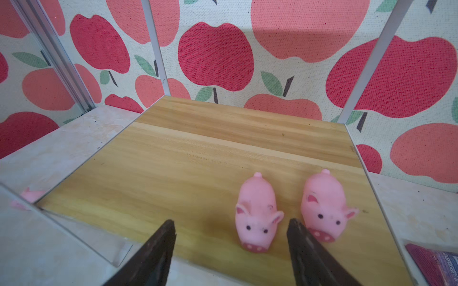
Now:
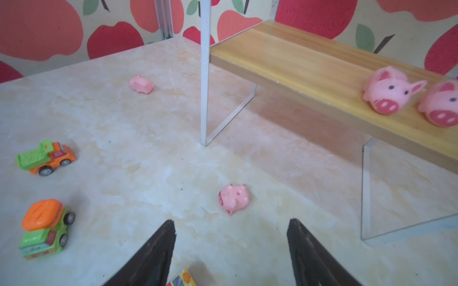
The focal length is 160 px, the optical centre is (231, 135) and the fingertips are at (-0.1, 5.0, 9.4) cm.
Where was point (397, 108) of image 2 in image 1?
[264, 249]
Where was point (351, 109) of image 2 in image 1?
[216, 254]
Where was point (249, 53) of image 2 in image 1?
[110, 180]
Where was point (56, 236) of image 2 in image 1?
out of view
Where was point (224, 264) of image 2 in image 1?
out of view
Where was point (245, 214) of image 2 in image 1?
out of view
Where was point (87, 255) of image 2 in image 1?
out of view
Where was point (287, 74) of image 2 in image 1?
[148, 209]
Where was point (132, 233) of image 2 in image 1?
out of view
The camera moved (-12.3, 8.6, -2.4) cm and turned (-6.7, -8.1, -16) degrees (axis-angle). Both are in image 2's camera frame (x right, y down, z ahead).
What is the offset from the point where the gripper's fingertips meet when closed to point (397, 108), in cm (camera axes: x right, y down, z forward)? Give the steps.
Match in image 1: (264, 249)
Lens distortion: small
Without the rotation = (264, 249) rotated by (6.7, 8.1, 16) degrees = (256, 233)
Shift in x = 256 - 397 = -141 px
Pixels from centre = 256 - 231 = 25 px
Depth = (focal length * move right - pixels from centre * move ahead) / shift = (160 * (-12.3) - 25 * (-2.4)) / (-141) = (-1968 - (-60)) / (-141) = -1908 / (-141) = 13.5 cm
Right of the camera: about 14.1 cm
Down from the camera: about -2.1 cm
From the fingertips = (right, down, depth) - fingertips = (14.1, -2.1, 13.5) - (-0.1, 5.0, 9.4) = (14.2, -7.1, 4.1) cm
Would the fingertips close on that exact spot? no
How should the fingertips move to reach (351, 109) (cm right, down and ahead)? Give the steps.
Match in image 1: (216, 254)
Lens distortion: small
Without the rotation = (216, 254) rotated by (6.7, 8.1, 16) degrees = (212, 221)
Shift in x = 212 - 351 = -139 px
Pixels from centre = 212 - 231 = -19 px
Depth = (focal length * move right - pixels from centre * move ahead) / shift = (160 * (-12.3) - (-19) * (-2.4)) / (-139) = (-1968 - 45.6) / (-139) = -2013.6 / (-139) = 14.5 cm
Right of the camera = (x - centre x) * depth / focal length = (351 - 231) * 14.5 / 160 = 10.9 cm
Down from the camera = (y - centre y) * depth / focal length = (109 - 135) * 14.5 / 160 = -2.4 cm
From the fingertips = (right, down, depth) - fingertips = (10.9, -2.4, 14.5) - (-0.1, 5.0, 9.4) = (11.0, -7.4, 5.1) cm
Would the fingertips close on that exact spot? no
